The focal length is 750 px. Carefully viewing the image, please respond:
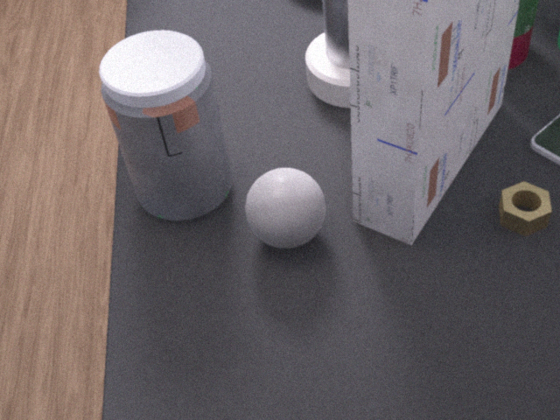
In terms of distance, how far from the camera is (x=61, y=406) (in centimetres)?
153.0

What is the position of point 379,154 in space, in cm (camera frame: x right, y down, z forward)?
(7.6, -4.2, 57.1)

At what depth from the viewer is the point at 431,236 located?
24.93 inches

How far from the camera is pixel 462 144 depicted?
25.75 inches

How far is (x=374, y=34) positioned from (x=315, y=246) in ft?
0.69

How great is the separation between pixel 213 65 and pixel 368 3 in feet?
1.19

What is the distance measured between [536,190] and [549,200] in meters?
0.01

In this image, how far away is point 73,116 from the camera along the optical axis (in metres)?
2.12

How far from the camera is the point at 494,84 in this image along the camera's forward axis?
676 millimetres

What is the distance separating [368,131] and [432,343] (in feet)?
0.55

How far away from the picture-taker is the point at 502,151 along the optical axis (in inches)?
27.19

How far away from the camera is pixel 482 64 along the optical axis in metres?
0.61

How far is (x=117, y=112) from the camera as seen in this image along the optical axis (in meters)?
0.58

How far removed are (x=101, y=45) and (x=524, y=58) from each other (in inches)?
70.40

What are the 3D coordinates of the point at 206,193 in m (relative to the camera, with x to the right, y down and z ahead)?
(-0.064, -0.014, 0.649)

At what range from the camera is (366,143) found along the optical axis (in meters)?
0.57

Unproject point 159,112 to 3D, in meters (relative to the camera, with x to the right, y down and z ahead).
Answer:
(-0.091, -0.074, 0.572)
